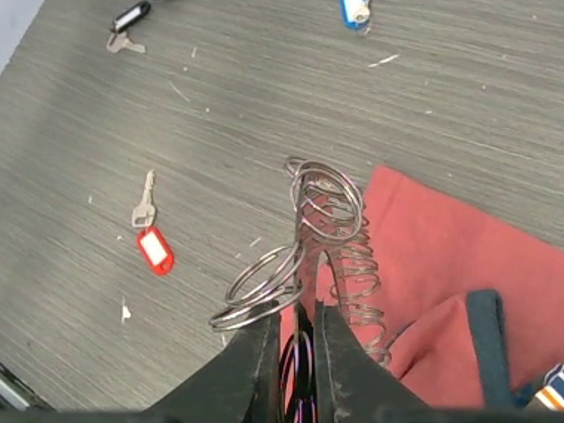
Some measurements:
distance from camera to pixel 389,358? Roughly is fine. Answer in a sentence. I'd say 34 cm.
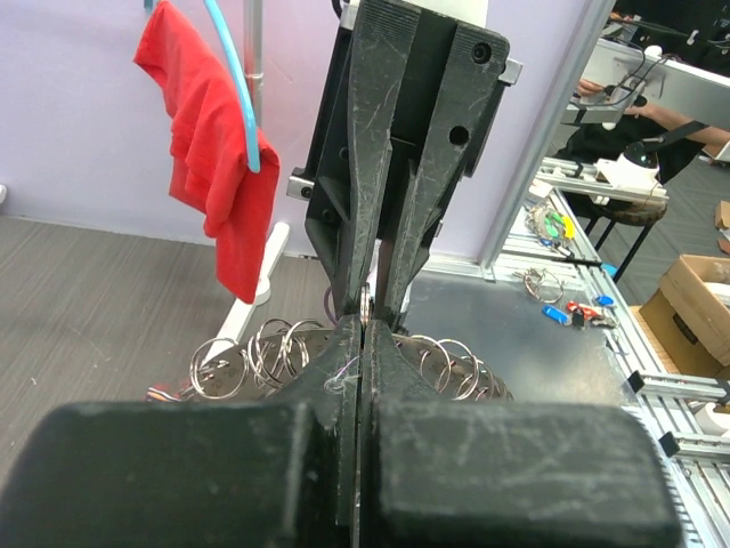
distance from camera to pixel 429,483? Roughly is fine. Answer in a sentence. I'd say 3 cm.
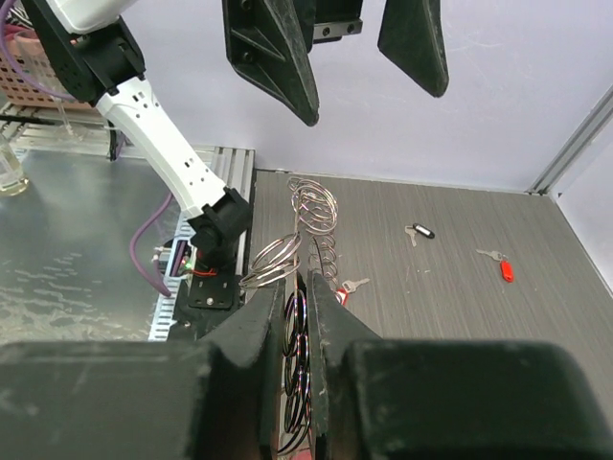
distance from camera to pixel 273,291? Roughly is fine. Answer in a sentence. I'd say 12 cm.
